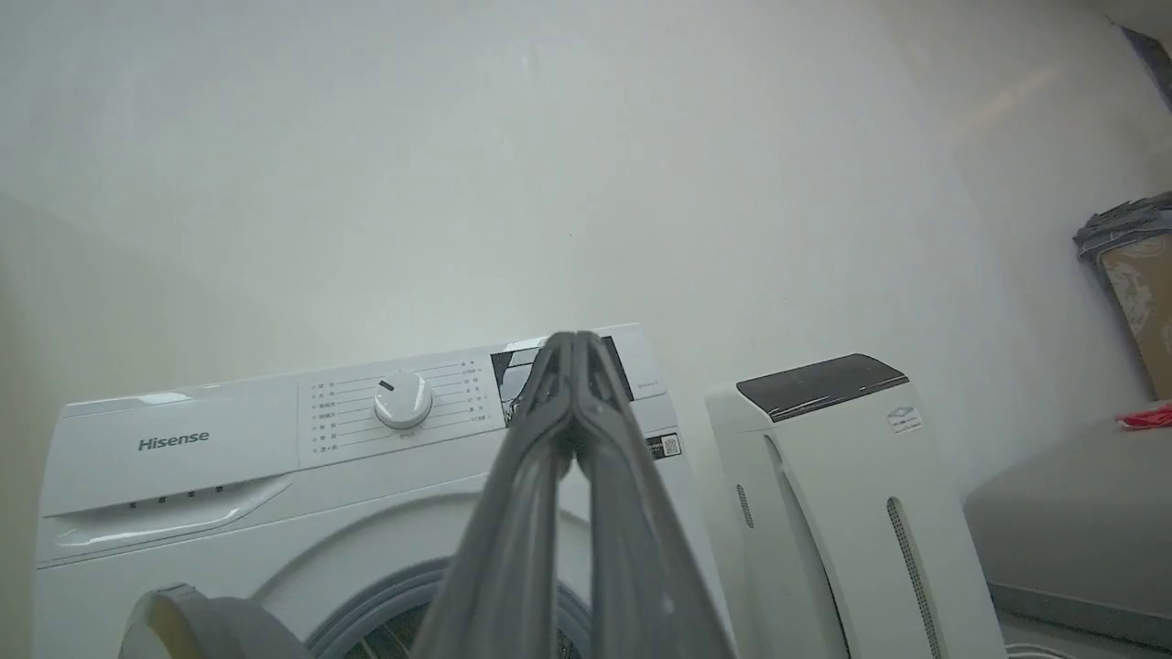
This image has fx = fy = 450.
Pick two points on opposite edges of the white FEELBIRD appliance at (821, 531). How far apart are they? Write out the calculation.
True size: about 40.1 cm
Edges: (745, 550), (956, 499)
Apparent size = sqrt((956 - 745)^2 + (550 - 499)^2) = 217 px
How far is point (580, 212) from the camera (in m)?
1.144
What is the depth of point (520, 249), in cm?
108.8
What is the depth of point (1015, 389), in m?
1.253
